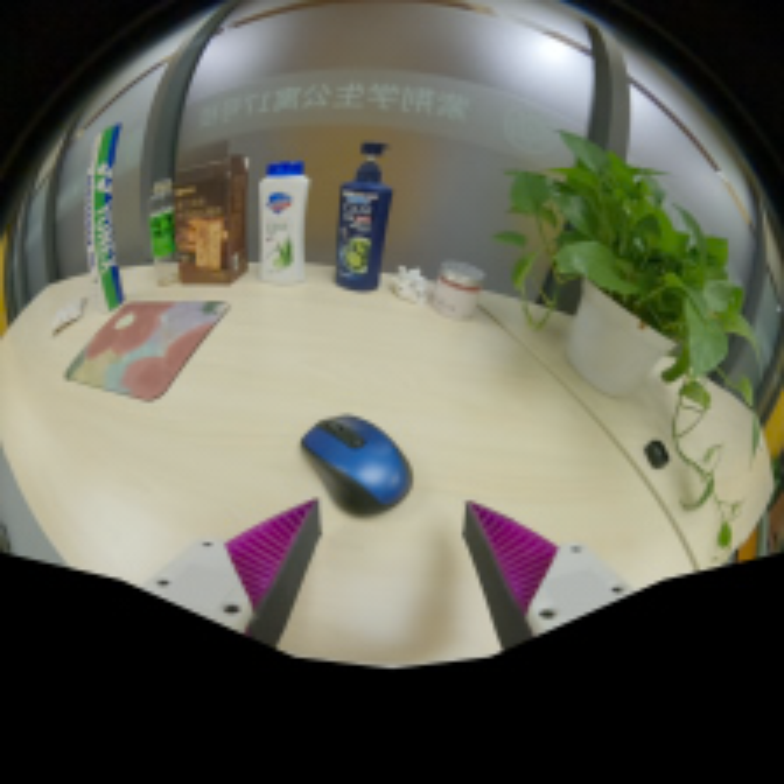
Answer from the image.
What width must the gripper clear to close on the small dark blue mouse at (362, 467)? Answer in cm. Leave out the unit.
5.2
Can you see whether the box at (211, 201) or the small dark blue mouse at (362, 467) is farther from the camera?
box
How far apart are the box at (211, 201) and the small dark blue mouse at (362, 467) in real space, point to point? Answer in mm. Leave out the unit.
449
